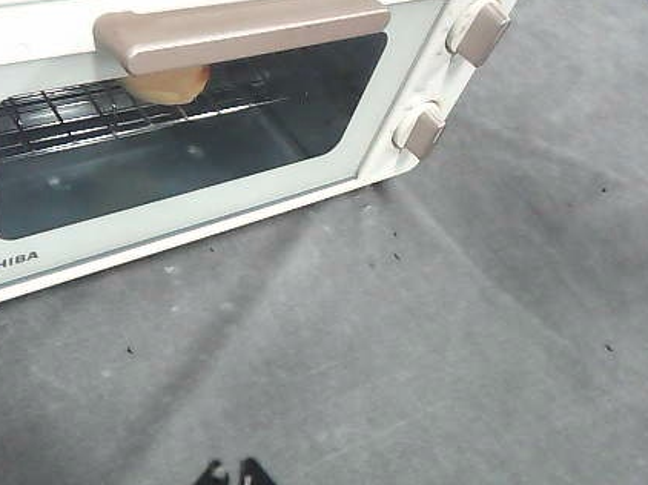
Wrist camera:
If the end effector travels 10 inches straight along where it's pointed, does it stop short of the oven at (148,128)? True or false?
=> true
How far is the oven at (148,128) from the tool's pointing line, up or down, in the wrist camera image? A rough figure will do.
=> 1 inch up
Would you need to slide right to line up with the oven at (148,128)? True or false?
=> false
